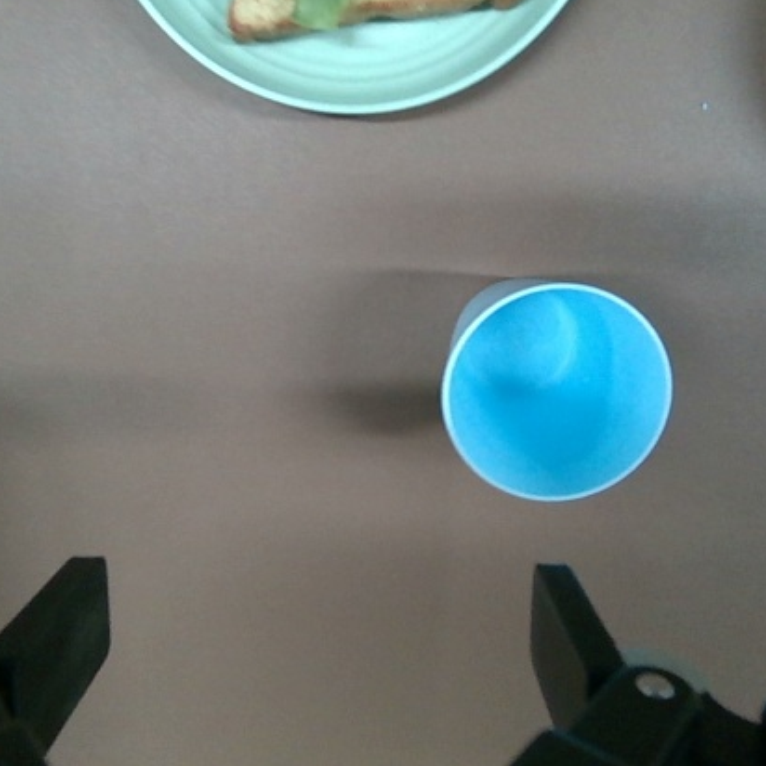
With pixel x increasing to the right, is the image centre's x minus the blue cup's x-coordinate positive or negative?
negative
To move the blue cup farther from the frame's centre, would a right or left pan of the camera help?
left
